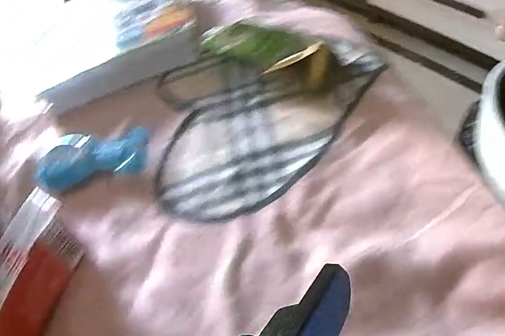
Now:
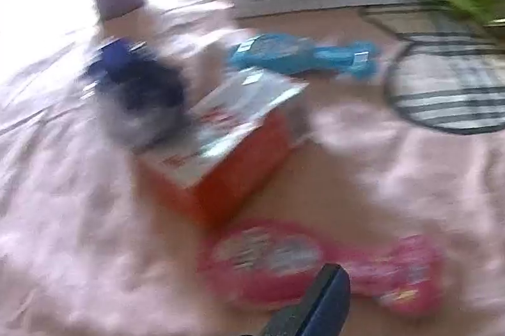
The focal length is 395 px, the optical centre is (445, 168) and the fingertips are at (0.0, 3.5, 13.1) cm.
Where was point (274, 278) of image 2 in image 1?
out of view
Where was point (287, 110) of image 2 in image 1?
[51, 237]
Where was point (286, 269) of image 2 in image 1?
out of view
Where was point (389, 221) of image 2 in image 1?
out of view
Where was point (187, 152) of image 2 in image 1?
out of view
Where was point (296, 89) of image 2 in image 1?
[52, 215]
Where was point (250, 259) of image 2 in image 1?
out of view
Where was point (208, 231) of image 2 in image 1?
out of view
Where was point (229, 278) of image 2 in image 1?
out of view
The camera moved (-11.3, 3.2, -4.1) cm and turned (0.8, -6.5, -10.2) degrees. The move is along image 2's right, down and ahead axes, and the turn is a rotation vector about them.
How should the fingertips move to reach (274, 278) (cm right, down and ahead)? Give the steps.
In image 1: out of view, so can't triangulate
Depth: about 14.1 cm
Right of the camera: about -6.7 cm
Down from the camera: about 4.4 cm
Offset = (right, down, depth) - fingertips = (-6.7, 4.4, 14.1) - (0.0, 3.5, 13.1) = (-6.7, 0.9, 1.0) cm
Between the fingers? no
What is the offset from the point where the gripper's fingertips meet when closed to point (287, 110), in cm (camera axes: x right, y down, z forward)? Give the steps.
In image 1: (51, 237)
Lens distortion: too large to triangulate
Depth: about 18.3 cm
Right of the camera: about -7.8 cm
Down from the camera: about -2.8 cm
Offset = (right, down, depth) - fingertips = (-7.8, -2.8, 18.3) - (0.0, 3.5, 13.1) = (-7.8, -6.3, 5.2) cm
Between the fingers? no
